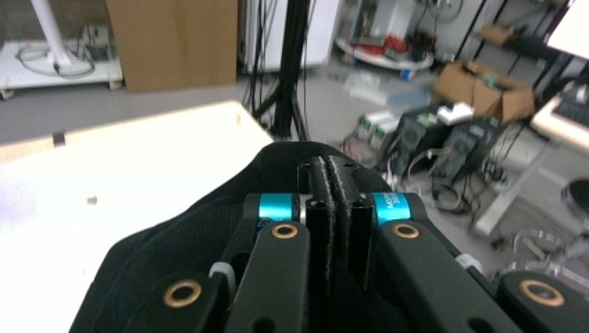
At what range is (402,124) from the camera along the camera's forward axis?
5.369ft

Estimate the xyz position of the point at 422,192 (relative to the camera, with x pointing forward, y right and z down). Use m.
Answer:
(1.688, 0.719, 0.148)

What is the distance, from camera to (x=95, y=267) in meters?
0.461

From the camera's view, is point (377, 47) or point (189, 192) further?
point (377, 47)

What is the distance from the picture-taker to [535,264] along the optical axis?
127.4 cm

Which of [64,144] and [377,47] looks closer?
[64,144]

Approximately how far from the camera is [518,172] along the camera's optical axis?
1.857m

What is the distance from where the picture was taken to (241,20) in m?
2.074

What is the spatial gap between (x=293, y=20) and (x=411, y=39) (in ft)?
7.205

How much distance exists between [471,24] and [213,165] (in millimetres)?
3219

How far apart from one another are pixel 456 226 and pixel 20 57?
2.839 metres

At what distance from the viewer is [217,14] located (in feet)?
6.292

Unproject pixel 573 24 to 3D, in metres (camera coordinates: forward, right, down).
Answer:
(1.190, 1.099, -0.560)

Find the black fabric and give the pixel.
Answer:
(209, 229)

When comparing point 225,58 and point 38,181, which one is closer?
point 38,181

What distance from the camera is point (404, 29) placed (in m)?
2.977

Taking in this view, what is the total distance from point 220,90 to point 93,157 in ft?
5.360

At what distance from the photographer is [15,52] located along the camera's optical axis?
78.88 inches
